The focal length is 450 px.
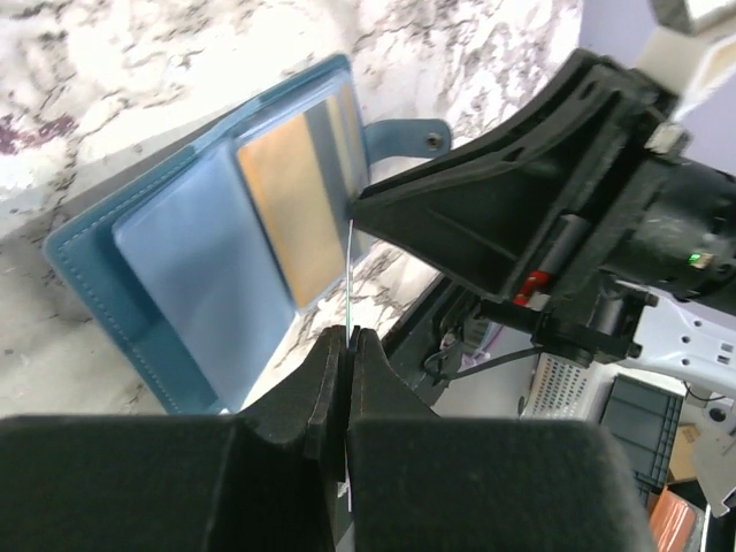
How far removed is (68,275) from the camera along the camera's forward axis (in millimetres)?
128

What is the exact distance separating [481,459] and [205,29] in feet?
0.572

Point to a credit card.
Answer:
(347, 275)

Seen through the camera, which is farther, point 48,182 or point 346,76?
point 346,76

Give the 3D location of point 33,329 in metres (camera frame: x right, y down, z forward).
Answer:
(-0.106, 0.015, 0.140)

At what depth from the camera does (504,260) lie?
20.0 centimetres

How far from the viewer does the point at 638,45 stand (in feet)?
1.729

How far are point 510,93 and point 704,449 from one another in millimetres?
834

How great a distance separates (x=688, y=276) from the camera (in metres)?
0.188

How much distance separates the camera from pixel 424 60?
0.907 ft

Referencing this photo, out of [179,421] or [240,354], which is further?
[240,354]

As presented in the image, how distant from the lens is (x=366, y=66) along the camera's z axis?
23.3 cm

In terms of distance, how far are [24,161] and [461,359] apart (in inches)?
17.30

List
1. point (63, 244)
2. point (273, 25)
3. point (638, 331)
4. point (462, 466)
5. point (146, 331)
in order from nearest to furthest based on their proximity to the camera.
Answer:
point (462, 466) → point (63, 244) → point (146, 331) → point (273, 25) → point (638, 331)

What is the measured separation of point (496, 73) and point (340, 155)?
0.231 metres

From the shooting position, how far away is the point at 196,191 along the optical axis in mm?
153

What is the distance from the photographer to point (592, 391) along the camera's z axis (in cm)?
87.2

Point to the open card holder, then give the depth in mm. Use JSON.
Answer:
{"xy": [101, 268], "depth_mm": 133}

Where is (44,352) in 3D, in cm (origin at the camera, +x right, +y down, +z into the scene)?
(-10.6, 2.3, 14.4)
